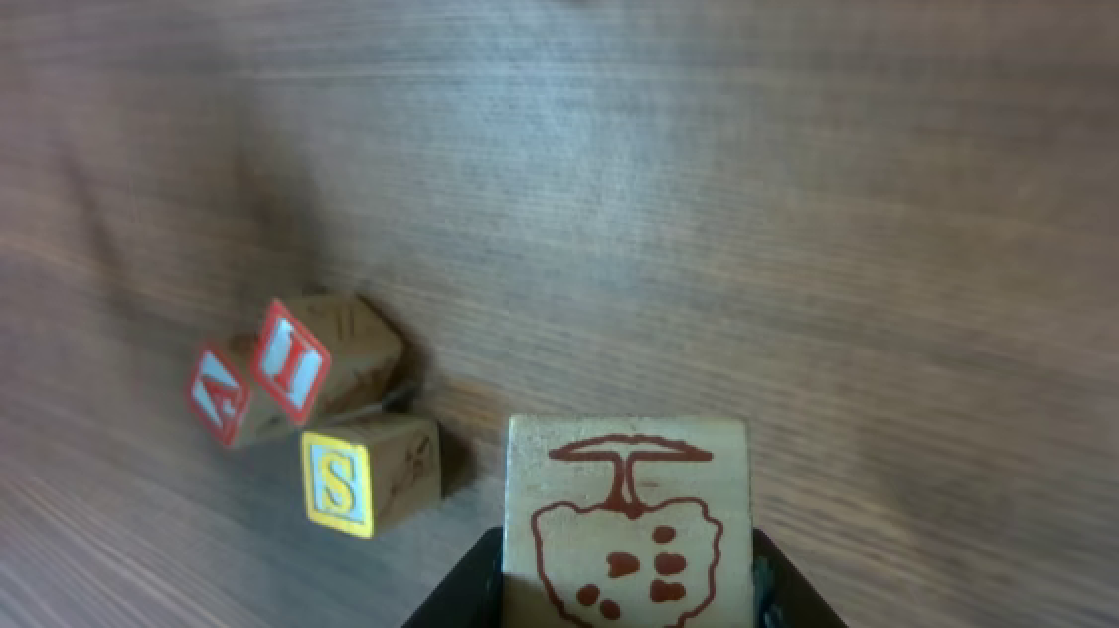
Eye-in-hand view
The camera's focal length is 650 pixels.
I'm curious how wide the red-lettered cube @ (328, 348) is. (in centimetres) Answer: 4.7 centimetres
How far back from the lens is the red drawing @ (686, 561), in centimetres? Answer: 8.2 centimetres
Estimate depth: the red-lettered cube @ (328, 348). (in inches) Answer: 7.6 inches
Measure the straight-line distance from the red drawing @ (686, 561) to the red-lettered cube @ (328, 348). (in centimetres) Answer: 15.0 centimetres
